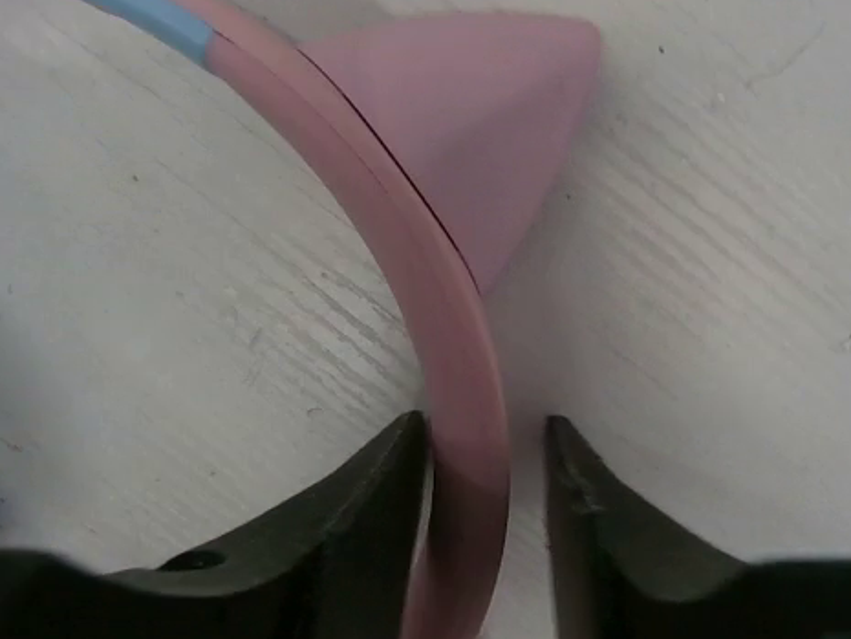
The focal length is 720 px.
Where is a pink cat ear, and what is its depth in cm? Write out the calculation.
Location: (473, 99)
Opposite edges: (400, 162), (586, 23)
Span in pixels = √((586 - 400)² + (162 - 23)²) = 232 px
Real span ≈ 3.9 cm
Distance from the camera = focal length · real span / span in pixels = 720 · 3.9 / 232 = 12.1 cm
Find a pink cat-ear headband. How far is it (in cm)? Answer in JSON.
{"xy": [436, 121], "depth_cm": 11.7}
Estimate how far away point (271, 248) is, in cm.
13.7
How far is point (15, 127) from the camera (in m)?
0.132
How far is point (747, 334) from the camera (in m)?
0.139
